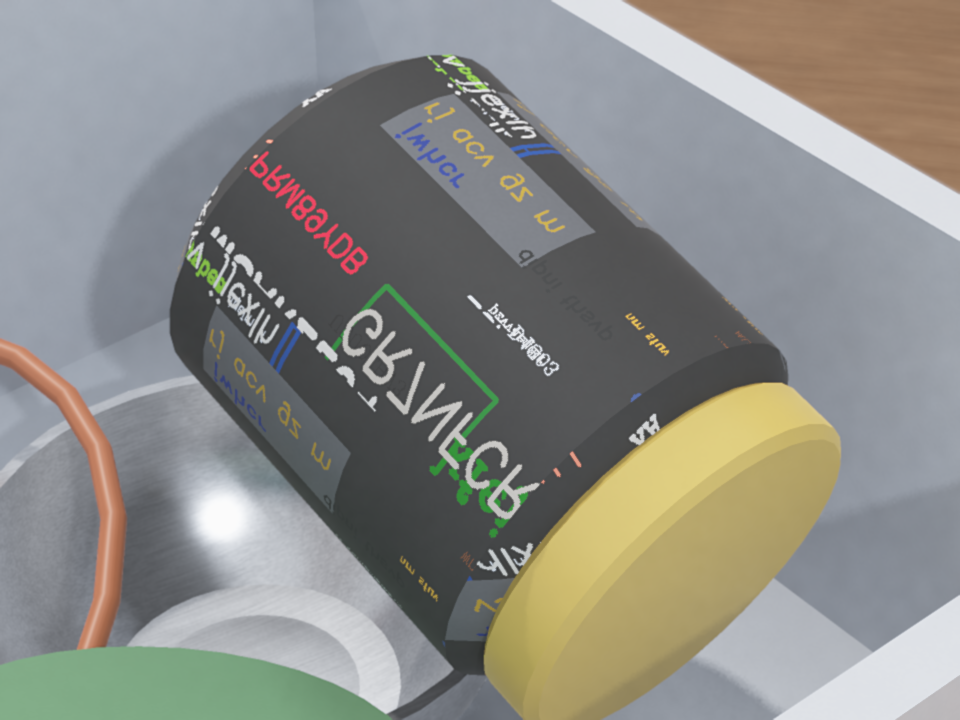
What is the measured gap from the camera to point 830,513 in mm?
528

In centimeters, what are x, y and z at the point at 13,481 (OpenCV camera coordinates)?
(-10.0, 2.6, 51.6)

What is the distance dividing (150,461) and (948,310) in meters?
0.18

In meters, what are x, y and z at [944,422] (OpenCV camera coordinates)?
(0.094, 0.013, 0.485)

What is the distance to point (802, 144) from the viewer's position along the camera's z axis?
1.595 feet

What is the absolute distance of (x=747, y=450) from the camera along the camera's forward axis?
414 mm

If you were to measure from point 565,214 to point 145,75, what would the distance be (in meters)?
0.18

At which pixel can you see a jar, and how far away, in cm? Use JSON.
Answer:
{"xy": [498, 386], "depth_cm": 41.8}

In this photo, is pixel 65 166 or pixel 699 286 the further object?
pixel 65 166

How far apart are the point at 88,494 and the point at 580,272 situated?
15.7 centimetres

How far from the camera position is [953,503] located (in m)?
0.49

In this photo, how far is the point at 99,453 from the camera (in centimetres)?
49.3

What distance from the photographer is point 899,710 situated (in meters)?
0.36

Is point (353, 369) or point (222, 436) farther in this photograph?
point (222, 436)

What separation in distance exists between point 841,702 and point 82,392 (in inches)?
11.56

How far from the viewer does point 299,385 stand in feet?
1.44

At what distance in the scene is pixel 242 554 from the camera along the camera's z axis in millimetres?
549

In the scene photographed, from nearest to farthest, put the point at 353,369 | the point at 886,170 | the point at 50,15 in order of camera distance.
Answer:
1. the point at 353,369
2. the point at 886,170
3. the point at 50,15
